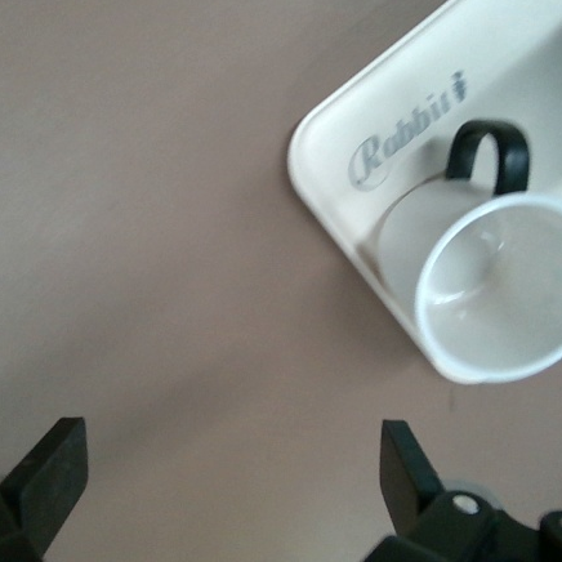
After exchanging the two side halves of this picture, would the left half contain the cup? yes
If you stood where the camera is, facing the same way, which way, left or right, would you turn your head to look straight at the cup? right
